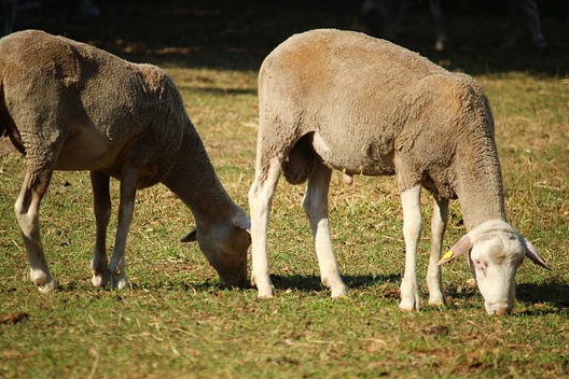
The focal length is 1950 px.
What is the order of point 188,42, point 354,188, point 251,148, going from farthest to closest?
point 188,42
point 251,148
point 354,188

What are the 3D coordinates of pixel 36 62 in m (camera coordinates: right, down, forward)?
(-1.49, -0.76, 11.64)

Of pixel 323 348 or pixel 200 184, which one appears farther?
pixel 200 184

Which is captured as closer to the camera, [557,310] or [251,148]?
[557,310]

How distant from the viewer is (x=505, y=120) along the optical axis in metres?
26.3

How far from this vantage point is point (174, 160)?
13.5 m

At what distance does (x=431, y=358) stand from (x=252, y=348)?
95 cm

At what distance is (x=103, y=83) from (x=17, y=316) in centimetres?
189

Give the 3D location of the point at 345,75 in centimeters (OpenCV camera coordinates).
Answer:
(39, -73, 1255)

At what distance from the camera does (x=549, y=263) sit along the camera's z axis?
1517cm

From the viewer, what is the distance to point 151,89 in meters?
12.9

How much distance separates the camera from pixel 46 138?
11.7m

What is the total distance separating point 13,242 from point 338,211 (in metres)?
3.64

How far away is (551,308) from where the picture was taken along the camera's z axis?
12.9m

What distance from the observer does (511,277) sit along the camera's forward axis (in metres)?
11.6

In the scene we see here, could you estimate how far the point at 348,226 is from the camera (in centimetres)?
1694

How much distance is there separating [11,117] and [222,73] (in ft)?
64.2

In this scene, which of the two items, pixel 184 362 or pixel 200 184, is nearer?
pixel 184 362

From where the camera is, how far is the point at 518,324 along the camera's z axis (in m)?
11.8

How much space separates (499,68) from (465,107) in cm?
2164

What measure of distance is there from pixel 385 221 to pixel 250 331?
6.32 meters

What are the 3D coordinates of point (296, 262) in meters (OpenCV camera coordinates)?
(0.10, 0.56, 14.95)

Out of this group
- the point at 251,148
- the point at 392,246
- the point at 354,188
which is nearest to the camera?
the point at 392,246
